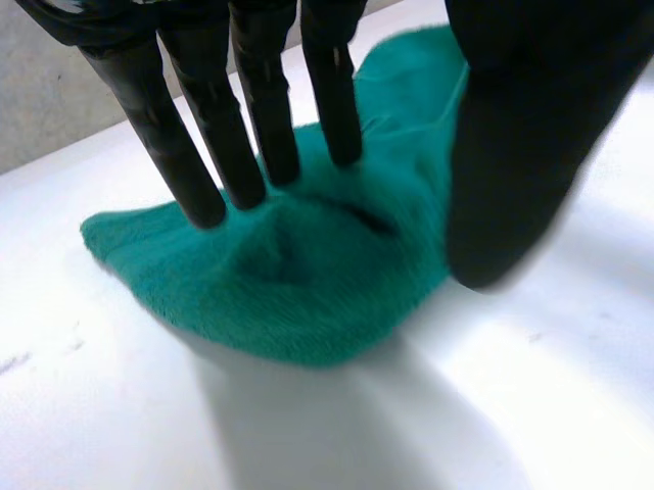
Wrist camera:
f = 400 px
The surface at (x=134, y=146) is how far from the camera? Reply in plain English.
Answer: The camera depth at the surface at (x=134, y=146) is 60.0 cm.
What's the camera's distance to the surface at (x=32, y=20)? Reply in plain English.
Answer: The range from the camera to the surface at (x=32, y=20) is 60.9 cm.
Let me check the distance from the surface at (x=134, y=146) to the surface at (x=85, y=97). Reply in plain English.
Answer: Straight-line distance, the surface at (x=134, y=146) to the surface at (x=85, y=97): 18.3 cm.
